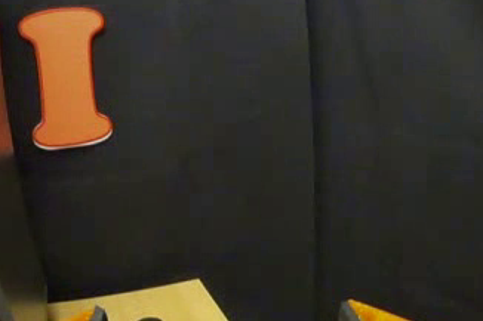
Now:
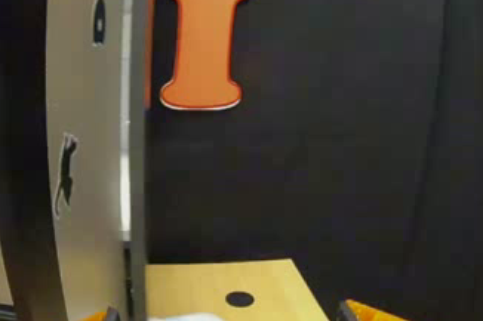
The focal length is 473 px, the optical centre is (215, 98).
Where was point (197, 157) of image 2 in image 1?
[82, 193]
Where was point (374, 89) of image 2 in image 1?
[247, 100]
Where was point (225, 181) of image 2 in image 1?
[116, 211]
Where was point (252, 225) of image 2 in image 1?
[150, 251]
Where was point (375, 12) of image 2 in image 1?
[235, 23]
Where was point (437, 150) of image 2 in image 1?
[326, 150]
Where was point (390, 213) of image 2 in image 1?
[292, 219]
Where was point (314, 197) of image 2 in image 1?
[210, 215]
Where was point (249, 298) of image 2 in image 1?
out of view
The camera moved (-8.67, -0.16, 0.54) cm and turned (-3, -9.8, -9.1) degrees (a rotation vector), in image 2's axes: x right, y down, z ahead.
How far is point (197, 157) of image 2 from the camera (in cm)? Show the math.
Same point in image 1: (82, 193)
Lens distortion: too large to triangulate
Depth ≈ 84.4 cm
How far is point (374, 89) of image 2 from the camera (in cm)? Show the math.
Same point in image 1: (247, 100)
Lens distortion: too large to triangulate
Depth ≈ 85.5 cm
